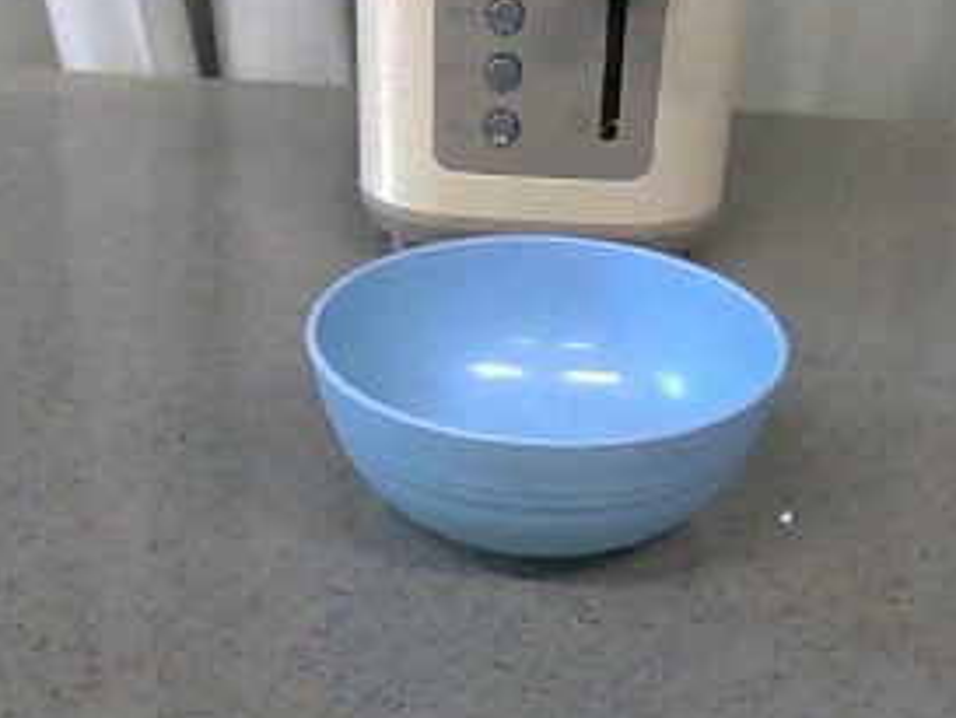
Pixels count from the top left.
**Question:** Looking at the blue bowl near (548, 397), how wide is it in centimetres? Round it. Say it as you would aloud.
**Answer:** Twelve centimetres

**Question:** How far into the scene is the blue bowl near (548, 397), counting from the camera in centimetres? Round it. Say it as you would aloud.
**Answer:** Forty-six centimetres

